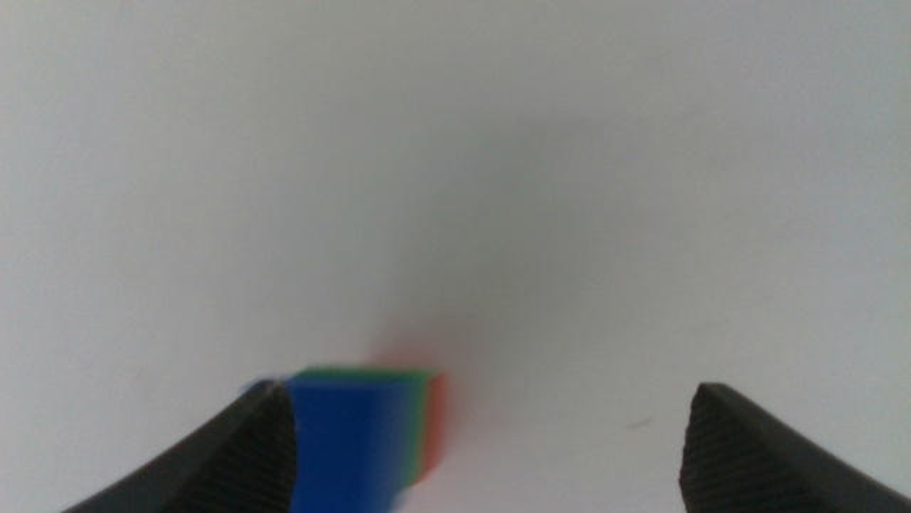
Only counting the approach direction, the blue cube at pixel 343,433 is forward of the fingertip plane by 9.9 centimetres.
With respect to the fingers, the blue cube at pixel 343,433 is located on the left.
